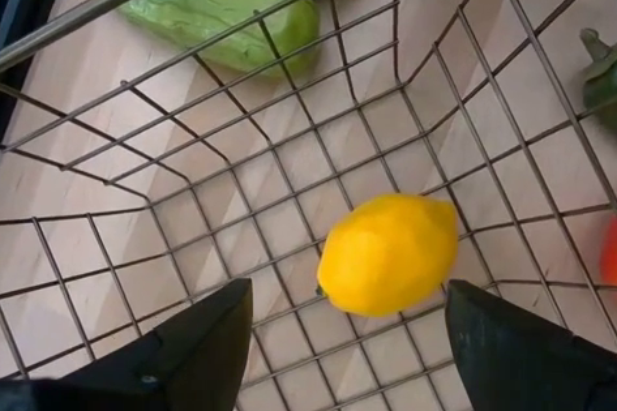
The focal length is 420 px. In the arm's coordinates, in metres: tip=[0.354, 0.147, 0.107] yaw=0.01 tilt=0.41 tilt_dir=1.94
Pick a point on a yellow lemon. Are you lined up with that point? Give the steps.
Yellow lemon: pixel (389, 256)
Going straight down, the gripper lands at: (366, 271)
Offset right in the picture ≈ 0.010 m
Offset up in the picture ≈ 0.007 m
Picture right, in the arm's axes = (cos(yaw), sin(yaw)) = (cos(0.01), sin(0.01)) = (1.000, 0.010)
Picture up, in the arm's axes = (-sin(yaw), cos(yaw)) = (-0.010, 1.000)
Move = offset right * picture right + offset up * picture up = 0.010 * (1.000, 0.010) + 0.007 * (-0.010, 1.000) = (0.010, 0.007) m
Goal = tip + move = (0.354, 0.147) + (0.010, 0.007) = (0.364, 0.154) m
Length of the move = sqrt(0.010^2 + 0.007^2) = 0.012 m
Lined up (within 0.02 m)? 0.012 < 0.02, so yes
